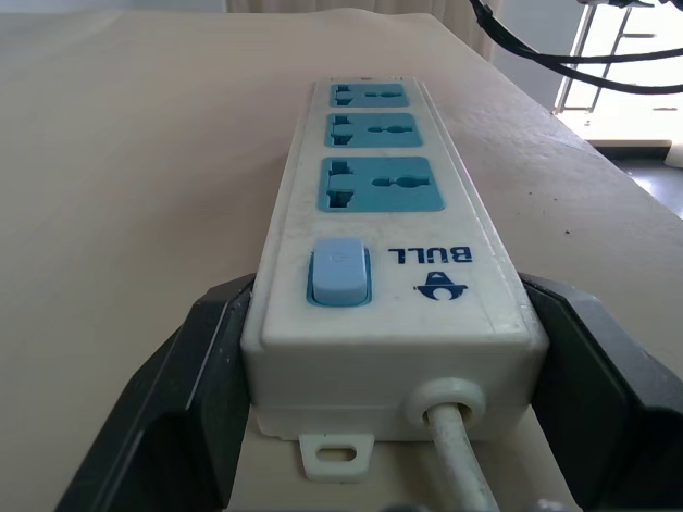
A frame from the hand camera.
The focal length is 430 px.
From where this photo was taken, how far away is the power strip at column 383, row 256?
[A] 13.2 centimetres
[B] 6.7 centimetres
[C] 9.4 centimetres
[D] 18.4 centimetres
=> [C] 9.4 centimetres
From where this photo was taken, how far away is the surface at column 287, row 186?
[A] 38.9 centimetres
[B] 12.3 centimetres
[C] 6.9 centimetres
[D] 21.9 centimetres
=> [B] 12.3 centimetres
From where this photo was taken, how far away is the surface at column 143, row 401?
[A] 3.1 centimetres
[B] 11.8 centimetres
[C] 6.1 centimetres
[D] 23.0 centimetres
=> [C] 6.1 centimetres
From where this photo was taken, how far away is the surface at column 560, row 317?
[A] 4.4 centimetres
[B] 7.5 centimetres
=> [B] 7.5 centimetres
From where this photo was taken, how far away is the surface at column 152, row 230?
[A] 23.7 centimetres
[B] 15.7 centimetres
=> [B] 15.7 centimetres
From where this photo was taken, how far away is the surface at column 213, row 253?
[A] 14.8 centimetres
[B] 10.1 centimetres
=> [A] 14.8 centimetres
